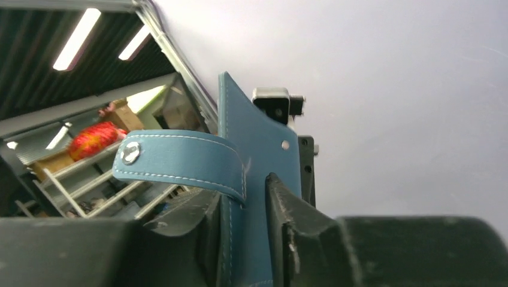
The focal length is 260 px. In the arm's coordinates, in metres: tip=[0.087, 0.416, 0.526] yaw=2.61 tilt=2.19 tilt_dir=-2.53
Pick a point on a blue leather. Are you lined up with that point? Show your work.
Blue leather: pixel (226, 164)
Going straight down, the gripper lands at: (245, 178)
Offset right in the picture ≈ 0.000 m
Offset up in the picture ≈ -0.030 m (measured parallel to the ground, though from here the point appears above the landing spot)
Picture right, in the arm's axes = (cos(yaw), sin(yaw)) = (cos(2.61), sin(2.61)) = (-0.862, 0.507)
Picture up, in the arm's axes = (-sin(yaw), cos(yaw)) = (-0.507, -0.862)
Move = offset right * picture right + offset up * picture up = 0.000 * (-0.862, 0.507) + (-0.030) * (-0.507, -0.862) = (0.015, 0.026) m
New position = tip + move = (0.087, 0.416) + (0.015, 0.026) = (0.102, 0.442) m
Length of the move = sqrt(0.015^2 + 0.026^2) = 0.030 m
Lined up (within 0.02 m)? 0.030 >= 0.02, so no
